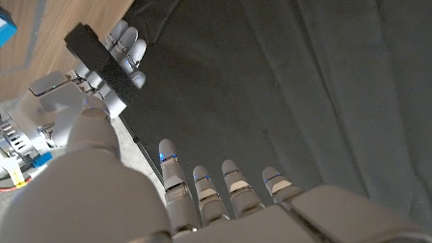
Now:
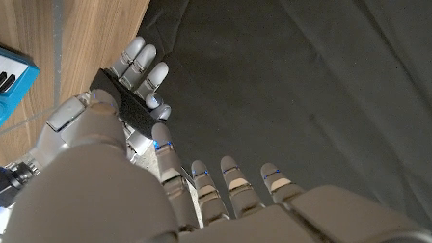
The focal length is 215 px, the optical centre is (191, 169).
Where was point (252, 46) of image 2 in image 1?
[226, 60]
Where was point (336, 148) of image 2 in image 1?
[280, 163]
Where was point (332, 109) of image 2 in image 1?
[281, 129]
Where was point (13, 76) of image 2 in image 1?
out of view
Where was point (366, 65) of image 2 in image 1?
[309, 100]
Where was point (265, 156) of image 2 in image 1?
[224, 158]
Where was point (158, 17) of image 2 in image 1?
[147, 7]
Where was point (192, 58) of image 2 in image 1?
[173, 54]
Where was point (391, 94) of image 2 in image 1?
[323, 127]
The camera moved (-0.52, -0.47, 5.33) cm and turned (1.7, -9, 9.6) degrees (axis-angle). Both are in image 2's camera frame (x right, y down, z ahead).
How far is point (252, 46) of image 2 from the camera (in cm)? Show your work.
Same point in image 1: (226, 60)
Lens distortion: small, but non-square pixels can throw off triangulation
Depth ≈ 49.5 cm
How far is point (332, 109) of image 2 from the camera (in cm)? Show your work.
Same point in image 1: (281, 129)
Lens distortion: small, but non-square pixels can throw off triangulation
Depth ≈ 47.2 cm
